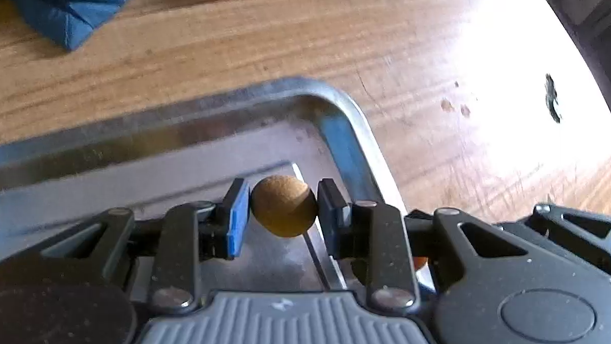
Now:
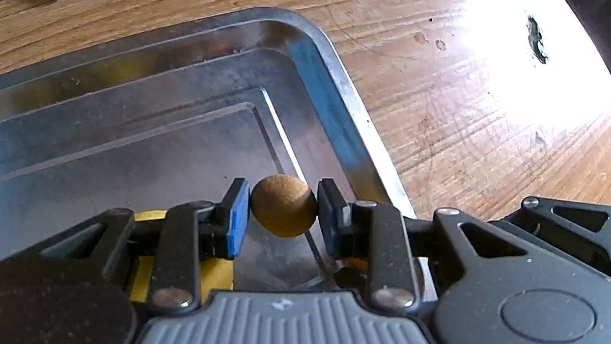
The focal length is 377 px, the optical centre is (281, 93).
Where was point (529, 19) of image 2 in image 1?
[547, 77]
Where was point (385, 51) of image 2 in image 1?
[414, 121]
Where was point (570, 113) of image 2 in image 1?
[579, 173]
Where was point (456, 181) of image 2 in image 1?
hidden
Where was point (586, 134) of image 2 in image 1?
[592, 193]
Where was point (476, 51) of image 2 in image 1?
[497, 115]
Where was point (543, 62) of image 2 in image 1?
[558, 121]
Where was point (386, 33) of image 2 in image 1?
[415, 101]
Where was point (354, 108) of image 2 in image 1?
[386, 188]
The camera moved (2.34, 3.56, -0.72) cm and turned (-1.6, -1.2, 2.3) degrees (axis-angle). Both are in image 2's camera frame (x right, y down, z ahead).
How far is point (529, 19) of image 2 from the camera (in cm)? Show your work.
In image 1: (547, 77)
Lens distortion: too large to triangulate
Estimated depth: about 29.6 cm
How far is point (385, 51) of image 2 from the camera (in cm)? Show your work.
In image 1: (414, 121)
Lens distortion: too large to triangulate
Estimated depth: about 24.1 cm
